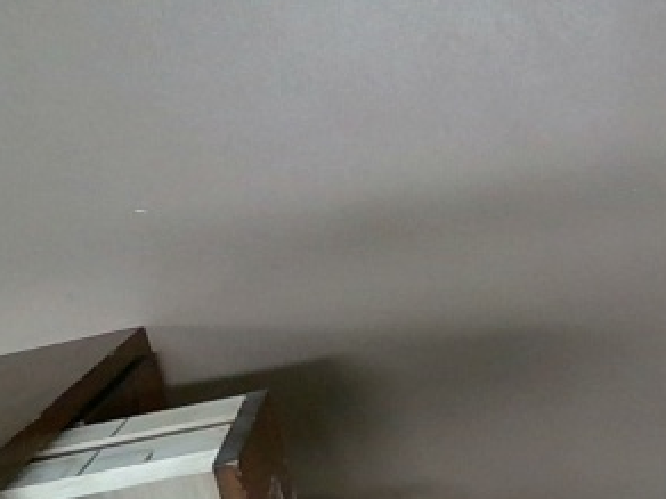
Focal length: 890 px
Measured from the camera, pixel <325, 486> is 53.2 centimetres away.
As far as I can tell, pixel <302, 151> is 49.3 centimetres from the camera.
Between pixel <208, 468> and pixel <327, 443>, the more distant from the lens is pixel <327, 443>.
The distance from pixel <418, 283> to pixel <208, 468> is 20.4 centimetres.
The camera is separated from pixel <418, 283> by 50.0 centimetres.
Pixel <445, 397> sits 51.2 centimetres from the camera.
distance from pixel <445, 397> to pixel <325, 486> is roughly 9.2 centimetres
The picture puts pixel <585, 213> at a depth of 48.1 centimetres.
